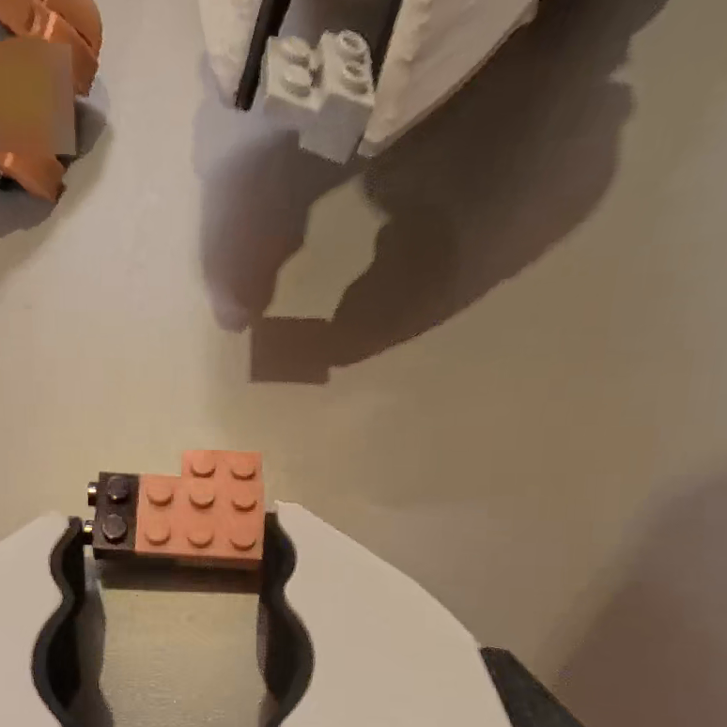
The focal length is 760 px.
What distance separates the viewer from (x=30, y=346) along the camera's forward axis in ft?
0.540

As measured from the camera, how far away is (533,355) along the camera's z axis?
0.189 meters

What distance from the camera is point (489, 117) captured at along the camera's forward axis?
0.726 ft

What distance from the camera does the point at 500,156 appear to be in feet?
0.707

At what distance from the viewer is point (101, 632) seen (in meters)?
0.135

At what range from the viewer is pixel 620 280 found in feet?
0.667
